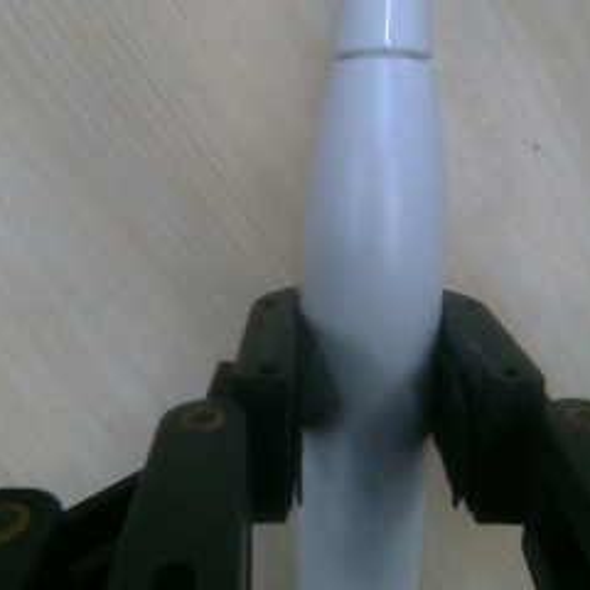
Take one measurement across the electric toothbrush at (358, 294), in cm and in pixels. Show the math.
Physical size ≈ 2.3 cm
Edges: (301, 291), (441, 299)
Size in pixels = √((441 - 301)² + (299 - 291)²) = 140 px
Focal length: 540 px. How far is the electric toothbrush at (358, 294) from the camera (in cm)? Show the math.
Distance = focal length × physical size / size in pixels = 540 × 2.3 / 140 = 8.9 cm
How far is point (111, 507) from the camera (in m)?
0.066
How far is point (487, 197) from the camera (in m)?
0.118
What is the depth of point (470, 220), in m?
0.119
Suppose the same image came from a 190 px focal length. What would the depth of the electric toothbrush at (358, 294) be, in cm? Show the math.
Distance = focal length × physical size / size in pixels = 190 × 2.3 / 140 = 3.1 cm
